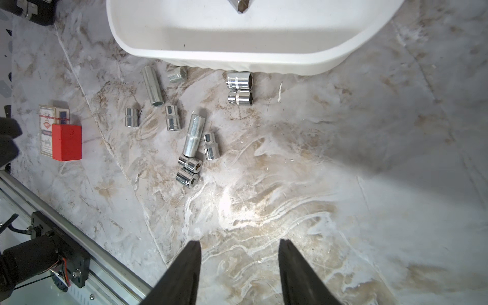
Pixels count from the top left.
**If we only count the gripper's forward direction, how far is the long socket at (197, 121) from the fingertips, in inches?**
About 5.3 in.

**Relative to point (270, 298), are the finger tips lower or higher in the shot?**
Higher.

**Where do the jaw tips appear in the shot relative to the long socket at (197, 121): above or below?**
Below.

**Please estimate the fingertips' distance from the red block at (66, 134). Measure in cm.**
About 37.1 cm.

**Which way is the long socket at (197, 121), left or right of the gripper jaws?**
Left.

